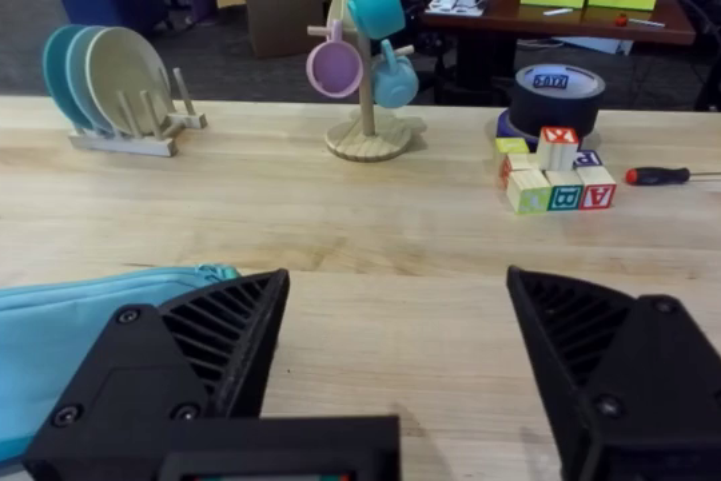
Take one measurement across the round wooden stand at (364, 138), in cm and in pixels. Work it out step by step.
True size ≈ 9.6 cm
Edges: (326, 138), (410, 138)
Size in the image = 410 - 326 = 84 px
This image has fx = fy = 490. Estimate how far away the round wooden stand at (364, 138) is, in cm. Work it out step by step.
Depth = focal length * true size / size in the image = 490 * 9.6 / 84 = 56.0 cm
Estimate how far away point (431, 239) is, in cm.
43.7
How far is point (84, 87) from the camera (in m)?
0.499
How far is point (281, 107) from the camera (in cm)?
64.1
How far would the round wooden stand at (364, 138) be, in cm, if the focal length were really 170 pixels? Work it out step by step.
Depth = focal length * true size / size in the image = 170 * 9.6 / 84 = 19.4 cm
